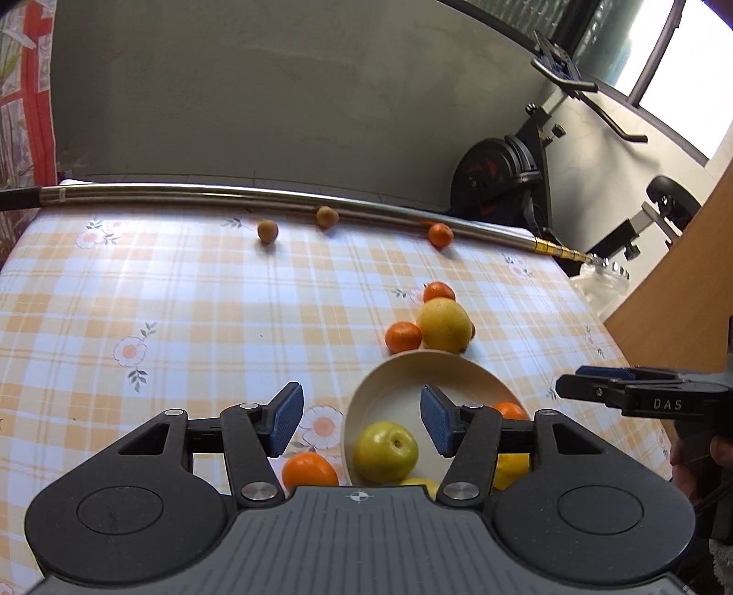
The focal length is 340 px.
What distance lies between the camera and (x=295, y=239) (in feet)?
1.33

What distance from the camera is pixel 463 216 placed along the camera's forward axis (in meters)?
1.40

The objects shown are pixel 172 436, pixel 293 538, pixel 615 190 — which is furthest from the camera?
pixel 615 190

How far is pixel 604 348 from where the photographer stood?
18.71 inches

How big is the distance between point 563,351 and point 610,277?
0.47m

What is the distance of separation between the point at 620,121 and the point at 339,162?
1.22 meters

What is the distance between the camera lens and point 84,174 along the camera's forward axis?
103.4cm

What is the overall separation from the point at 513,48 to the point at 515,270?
1.29 m

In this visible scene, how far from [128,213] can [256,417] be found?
1.271ft

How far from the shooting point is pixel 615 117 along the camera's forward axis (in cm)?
90.3

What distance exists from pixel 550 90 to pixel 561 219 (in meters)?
0.66

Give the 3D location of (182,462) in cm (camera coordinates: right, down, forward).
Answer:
(-4.2, 3.7, 6.8)

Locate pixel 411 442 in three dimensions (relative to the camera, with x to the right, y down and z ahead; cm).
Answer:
(3.6, 9.5, 22.9)

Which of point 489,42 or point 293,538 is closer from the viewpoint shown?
point 293,538

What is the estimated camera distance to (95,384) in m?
0.21

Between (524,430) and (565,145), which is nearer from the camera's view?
(524,430)

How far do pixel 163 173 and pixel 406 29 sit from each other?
1157 millimetres

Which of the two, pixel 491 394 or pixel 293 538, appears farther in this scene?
pixel 491 394

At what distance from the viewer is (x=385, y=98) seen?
1216mm

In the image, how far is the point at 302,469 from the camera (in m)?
0.20

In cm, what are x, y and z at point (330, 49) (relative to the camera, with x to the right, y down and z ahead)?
(-10.9, -97.4, 101.0)

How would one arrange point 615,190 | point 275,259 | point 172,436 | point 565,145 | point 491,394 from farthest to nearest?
point 565,145
point 615,190
point 275,259
point 491,394
point 172,436

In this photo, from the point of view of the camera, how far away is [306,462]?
8.22 inches
